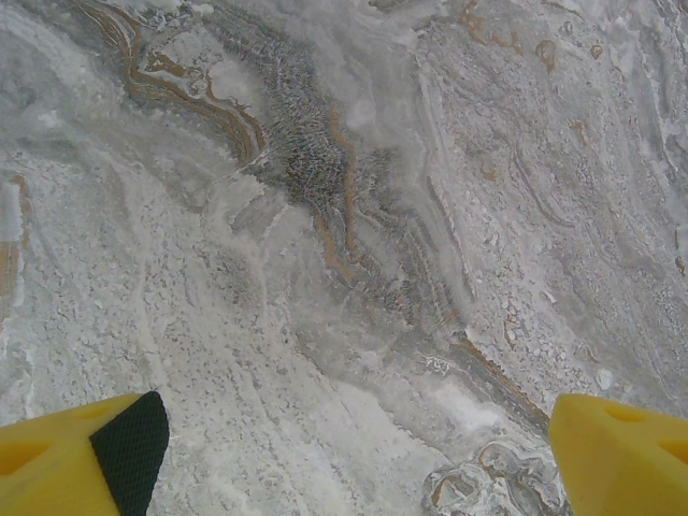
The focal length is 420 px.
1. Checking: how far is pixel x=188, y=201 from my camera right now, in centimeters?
Depth: 15.6 centimeters.
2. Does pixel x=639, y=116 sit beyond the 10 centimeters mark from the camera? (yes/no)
Yes
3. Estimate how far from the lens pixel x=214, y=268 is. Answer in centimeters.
Depth: 15.7 centimeters.
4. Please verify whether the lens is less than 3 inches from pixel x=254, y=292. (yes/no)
No
